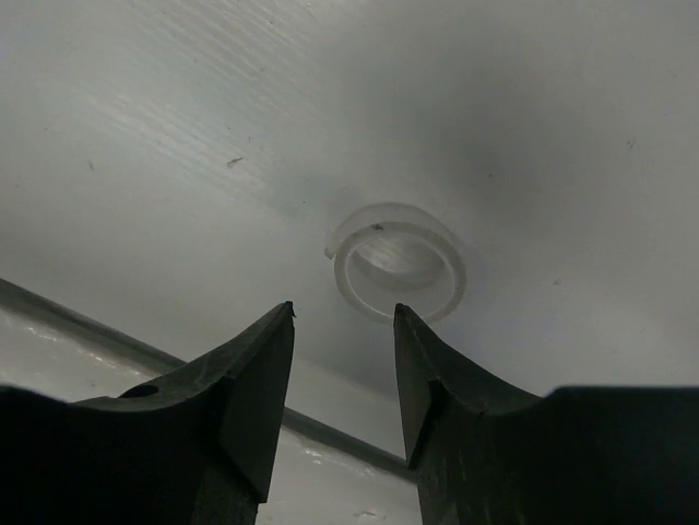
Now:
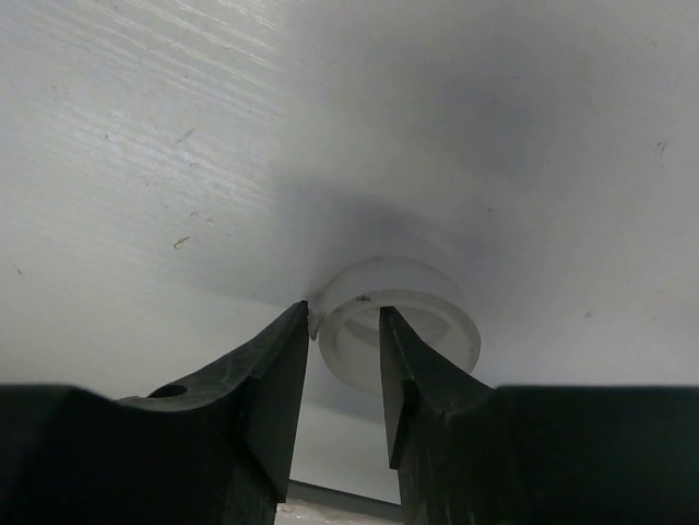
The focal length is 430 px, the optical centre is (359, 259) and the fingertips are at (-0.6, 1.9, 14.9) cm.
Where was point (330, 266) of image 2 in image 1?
[352, 202]
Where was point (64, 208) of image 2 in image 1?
[143, 113]
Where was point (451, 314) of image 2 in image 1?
[446, 254]
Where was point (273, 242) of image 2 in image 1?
[310, 174]
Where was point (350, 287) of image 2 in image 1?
[366, 220]
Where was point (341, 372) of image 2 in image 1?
[347, 293]
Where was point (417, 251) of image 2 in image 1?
[425, 202]
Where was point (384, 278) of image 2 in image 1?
[395, 217]
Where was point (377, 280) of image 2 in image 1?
[389, 217]
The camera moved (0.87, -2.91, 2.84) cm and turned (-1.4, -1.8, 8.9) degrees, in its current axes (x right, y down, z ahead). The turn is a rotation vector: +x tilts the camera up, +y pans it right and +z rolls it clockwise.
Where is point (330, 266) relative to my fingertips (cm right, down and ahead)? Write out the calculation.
Same point in image 1: (352, 202)
Lens distortion: small
With the camera's turn undone = (352, 202) rotated by (1.4, 1.8, -8.9) degrees = (356, 192)
Parallax in y = 192 - 266 = -74 px
Pixels from centre = 192 - 259 = -67 px
Depth = (focal length × move down - pixels from centre × move ahead) / parallax = (430 × (-2.91) - (-67) × 2.84) / (-74) = (-1251.3 - (-190.28)) / (-74) = -1061.02 / (-74) = 14.3 cm
Right of the camera = (x - centre x) × depth / focal length = (330 - 359) × 14.3 / 430 = -1.0 cm
Down from the camera = (y - centre y) × depth / focal length = (266 - 259) × 14.3 / 430 = 0.2 cm
From the fingertips = (right, down, depth) - fingertips = (-1.0, 0.2, 14.3) - (-0.6, 1.9, 14.9) = (-0.4, -1.7, -0.6) cm
Between the fingers? maybe
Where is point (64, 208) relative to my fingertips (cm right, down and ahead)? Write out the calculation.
Same point in image 1: (143, 113)
Lens distortion: small
With the camera's turn undone = (143, 113) rotated by (1.4, 1.8, -8.9) degrees = (138, 138)
Parallax in x = 138 - 64 = 74 px
Pixels from centre = 138 - 359 = -221 px
Depth = (focal length × move right - pixels from centre × move ahead) / parallax = (430 × 0.87 - (-221) × 2.84) / 74 = (374.1 - (-627.64)) / 74 = 1001.74 / 74 = 13.5 cm
Right of the camera = (x - centre x) × depth / focal length = (64 - 359) × 13.5 / 430 = -9.3 cm
Down from the camera = (y - centre y) × depth / focal length = (208 - 259) × 13.5 / 430 = -1.6 cm
From the fingertips = (right, down, depth) - fingertips = (-9.3, -1.6, 13.5) - (-0.6, 1.9, 14.9) = (-8.7, -3.5, -1.4) cm
Between the fingers? no
